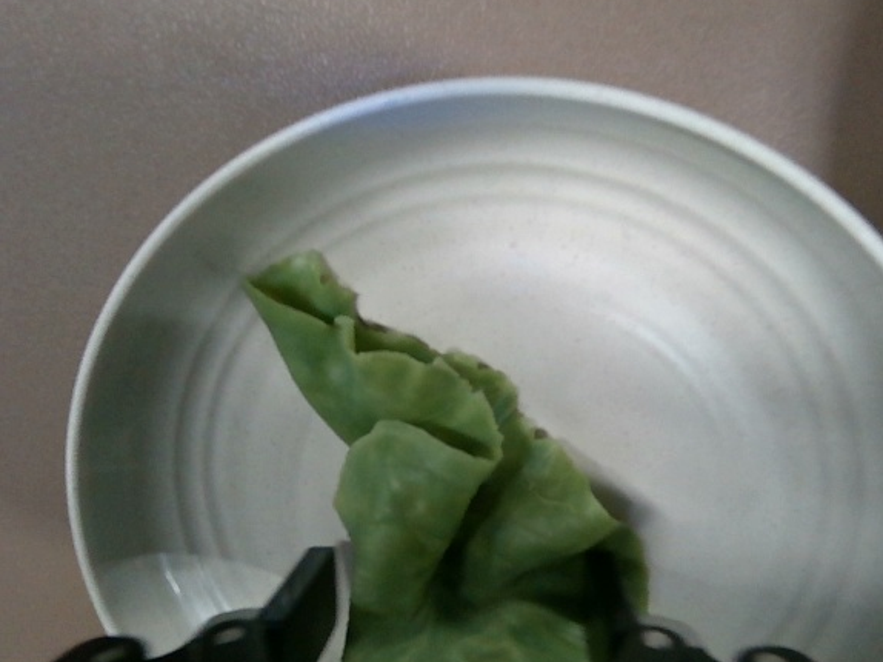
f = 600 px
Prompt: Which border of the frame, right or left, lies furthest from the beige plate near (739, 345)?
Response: Left

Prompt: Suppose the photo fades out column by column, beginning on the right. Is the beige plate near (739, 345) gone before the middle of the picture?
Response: Yes

